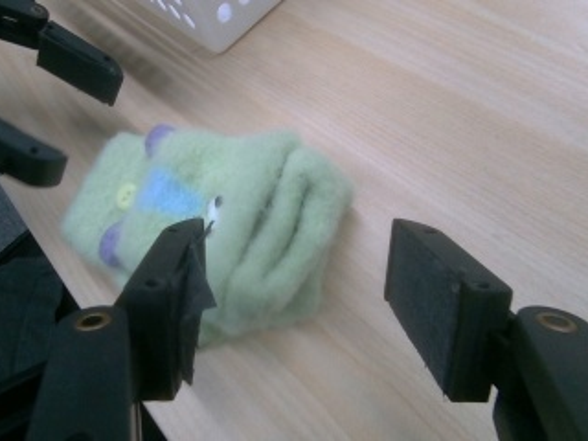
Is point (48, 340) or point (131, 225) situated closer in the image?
point (131, 225)

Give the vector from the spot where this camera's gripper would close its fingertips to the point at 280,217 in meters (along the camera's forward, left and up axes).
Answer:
(0.035, 0.004, 0.007)

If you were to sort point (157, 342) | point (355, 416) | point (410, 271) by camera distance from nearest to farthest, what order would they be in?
point (157, 342) < point (410, 271) < point (355, 416)

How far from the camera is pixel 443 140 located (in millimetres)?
179

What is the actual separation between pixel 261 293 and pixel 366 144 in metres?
0.088

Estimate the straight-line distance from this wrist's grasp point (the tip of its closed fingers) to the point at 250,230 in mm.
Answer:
35

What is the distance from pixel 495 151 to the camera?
172mm

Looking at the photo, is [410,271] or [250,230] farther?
[250,230]

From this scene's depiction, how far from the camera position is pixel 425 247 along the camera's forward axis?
8.8 centimetres

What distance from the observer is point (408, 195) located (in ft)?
0.565

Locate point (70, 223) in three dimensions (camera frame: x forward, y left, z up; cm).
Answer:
(16.8, 9.9, -0.1)

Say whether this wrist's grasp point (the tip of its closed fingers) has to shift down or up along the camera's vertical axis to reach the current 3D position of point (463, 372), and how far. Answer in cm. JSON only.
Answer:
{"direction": "down", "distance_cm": 2.2}

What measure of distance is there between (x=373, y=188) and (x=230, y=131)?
0.081 meters

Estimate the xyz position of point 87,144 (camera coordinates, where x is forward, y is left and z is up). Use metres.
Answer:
(0.226, 0.122, 0.045)

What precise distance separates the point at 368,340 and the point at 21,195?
0.683 ft

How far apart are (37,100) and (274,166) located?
0.204m

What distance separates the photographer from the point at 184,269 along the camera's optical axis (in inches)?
3.11

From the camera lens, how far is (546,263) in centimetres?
15.1

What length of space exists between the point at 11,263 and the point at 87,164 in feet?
0.527

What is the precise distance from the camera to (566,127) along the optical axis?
170 mm

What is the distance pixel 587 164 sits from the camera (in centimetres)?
16.3

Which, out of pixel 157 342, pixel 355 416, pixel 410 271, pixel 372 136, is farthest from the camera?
pixel 372 136

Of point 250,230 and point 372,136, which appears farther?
point 372,136

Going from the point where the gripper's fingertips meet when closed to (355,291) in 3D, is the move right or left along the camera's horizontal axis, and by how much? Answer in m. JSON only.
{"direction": "right", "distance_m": 0.025}

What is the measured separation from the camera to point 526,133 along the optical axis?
0.567ft

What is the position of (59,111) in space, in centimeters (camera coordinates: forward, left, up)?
(24.4, 15.1, 7.0)

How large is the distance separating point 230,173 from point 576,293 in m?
0.128
